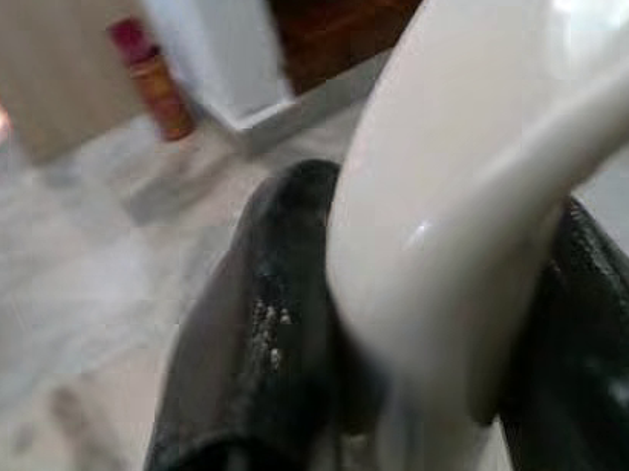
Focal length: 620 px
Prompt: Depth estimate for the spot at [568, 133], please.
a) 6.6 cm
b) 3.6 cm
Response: a)

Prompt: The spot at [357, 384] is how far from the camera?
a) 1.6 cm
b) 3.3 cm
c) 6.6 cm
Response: c)

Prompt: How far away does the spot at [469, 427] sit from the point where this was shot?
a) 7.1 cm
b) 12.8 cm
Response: a)

